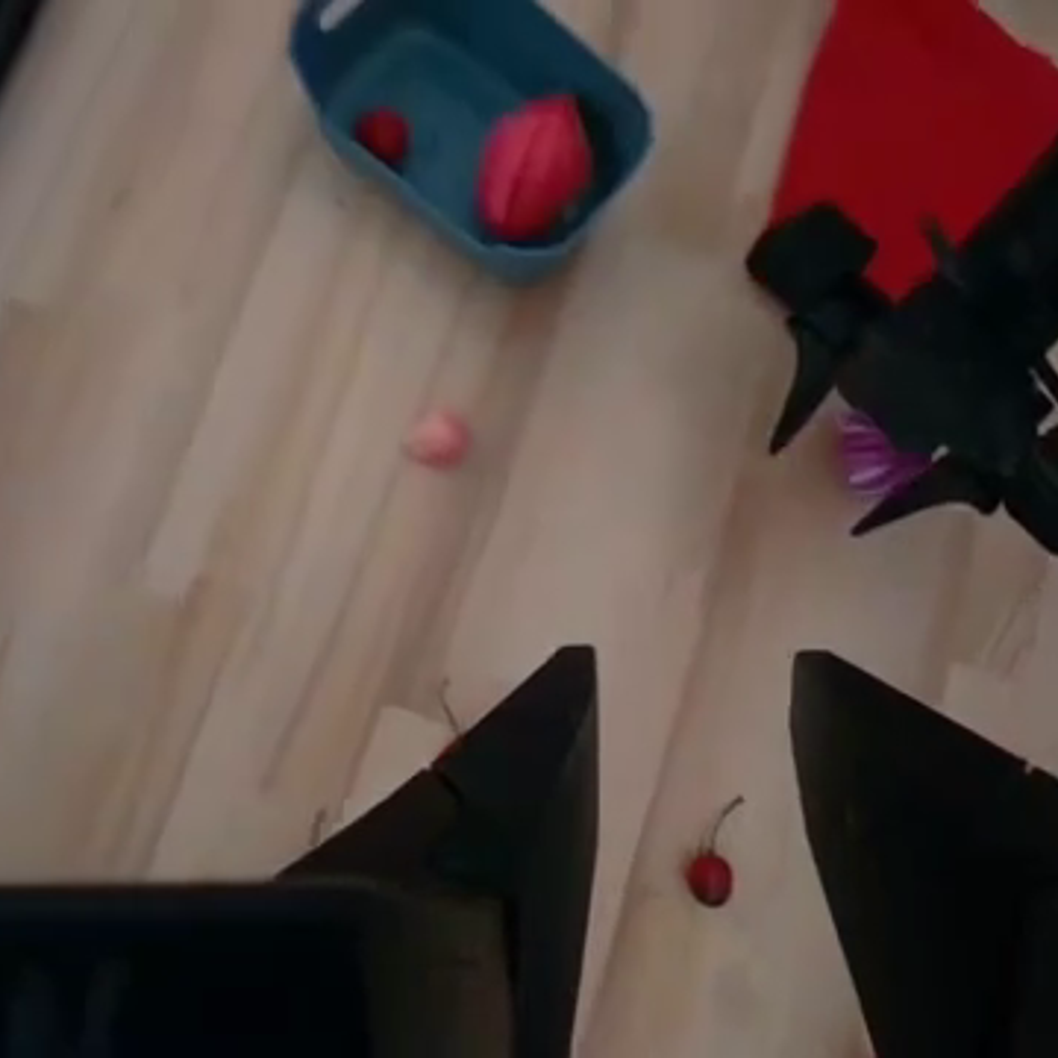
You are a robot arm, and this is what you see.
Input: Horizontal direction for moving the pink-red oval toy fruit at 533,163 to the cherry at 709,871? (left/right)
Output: Right.
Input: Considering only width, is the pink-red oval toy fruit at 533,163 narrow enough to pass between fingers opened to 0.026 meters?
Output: No.
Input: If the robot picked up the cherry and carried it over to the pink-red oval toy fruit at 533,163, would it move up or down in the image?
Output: Up.
